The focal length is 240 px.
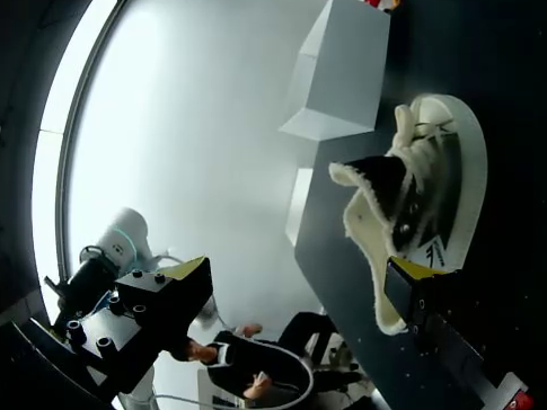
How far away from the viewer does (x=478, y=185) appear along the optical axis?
15.7 cm

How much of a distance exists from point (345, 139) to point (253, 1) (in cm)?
168.1

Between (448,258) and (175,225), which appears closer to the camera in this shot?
(448,258)

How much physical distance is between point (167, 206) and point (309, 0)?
1.956 m

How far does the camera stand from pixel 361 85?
38.5 centimetres

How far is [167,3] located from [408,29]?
6.600 feet

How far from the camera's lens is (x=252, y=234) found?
164.9 centimetres

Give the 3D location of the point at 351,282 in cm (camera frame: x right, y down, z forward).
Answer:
(13.4, 14.0, 39.4)

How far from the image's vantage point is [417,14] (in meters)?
0.260

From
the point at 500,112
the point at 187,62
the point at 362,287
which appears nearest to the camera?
the point at 500,112

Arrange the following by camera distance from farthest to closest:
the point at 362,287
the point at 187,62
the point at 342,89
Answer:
the point at 187,62, the point at 342,89, the point at 362,287

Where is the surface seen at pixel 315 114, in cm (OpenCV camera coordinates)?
(7.5, -16.6, 41.1)

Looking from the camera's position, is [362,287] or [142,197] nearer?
[362,287]

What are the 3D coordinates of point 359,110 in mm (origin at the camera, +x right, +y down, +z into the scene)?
(157, -173, 396)

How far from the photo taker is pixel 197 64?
1425 mm

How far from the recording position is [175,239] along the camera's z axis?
1.605m

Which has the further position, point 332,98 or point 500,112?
point 332,98

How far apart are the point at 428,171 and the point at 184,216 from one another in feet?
5.286

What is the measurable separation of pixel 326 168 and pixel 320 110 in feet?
0.885

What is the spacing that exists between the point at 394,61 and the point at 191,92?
4.794ft

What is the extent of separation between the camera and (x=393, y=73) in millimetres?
350

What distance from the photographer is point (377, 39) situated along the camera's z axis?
0.367 metres

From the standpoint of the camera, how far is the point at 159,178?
1532 millimetres
